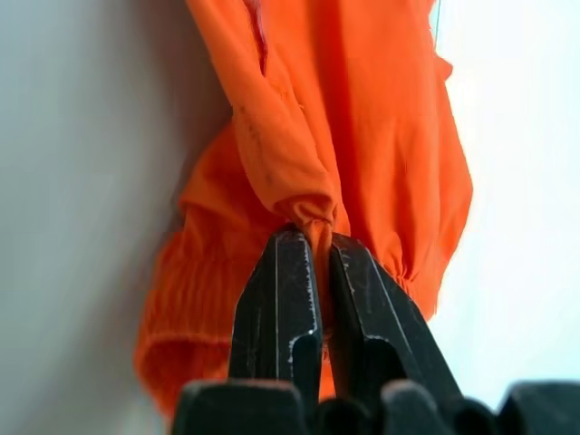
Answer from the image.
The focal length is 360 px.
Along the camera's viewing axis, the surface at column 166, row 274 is 4.3 inches out.
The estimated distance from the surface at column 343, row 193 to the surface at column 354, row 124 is 0.9 inches.
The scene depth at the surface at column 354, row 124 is 4.5 inches.
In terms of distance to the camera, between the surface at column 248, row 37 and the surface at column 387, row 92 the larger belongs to the surface at column 387, row 92.
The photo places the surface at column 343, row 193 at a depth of 4.4 inches.
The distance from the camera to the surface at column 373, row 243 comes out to 4.3 inches.
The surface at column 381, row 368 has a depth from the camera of 2.4 inches.
